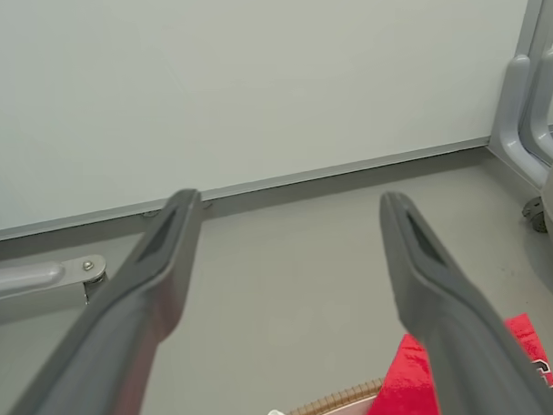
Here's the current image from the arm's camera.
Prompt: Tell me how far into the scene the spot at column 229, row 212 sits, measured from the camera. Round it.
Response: 0.84m.

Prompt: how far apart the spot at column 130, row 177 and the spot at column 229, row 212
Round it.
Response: 0.20m.

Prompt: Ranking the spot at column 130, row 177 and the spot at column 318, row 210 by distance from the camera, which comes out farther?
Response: The spot at column 318, row 210.

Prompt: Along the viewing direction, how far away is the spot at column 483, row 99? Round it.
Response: 0.79m.

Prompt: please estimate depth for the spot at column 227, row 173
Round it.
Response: 0.75m.

